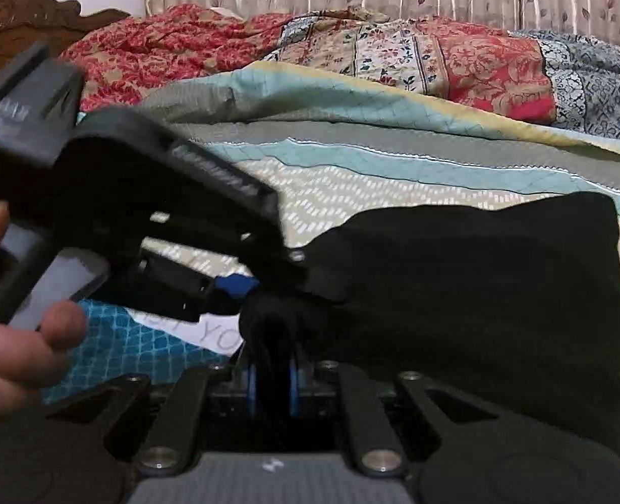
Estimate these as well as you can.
Would you say the point at (153, 162) or the point at (333, 3) is farther from the camera? Reply in plain English.
=> Of the two, the point at (153, 162) and the point at (333, 3), the farther is the point at (333, 3).
10 centimeters: is the point at (319, 465) farther than that from the camera?
=> no
Judging from the image, how far is the point at (153, 162) from the point at (116, 313)? Measure in centimeters. Reply in plain English.
=> The Euclidean distance from the point at (153, 162) to the point at (116, 313) measures 20.1 centimeters.
I want the depth gap: how far behind the point at (186, 279) is the point at (116, 313)? Measure in centimeters. Reply in plain English.
=> Depth-wise, the point at (116, 313) exceeds the point at (186, 279) by 7.8 centimeters.
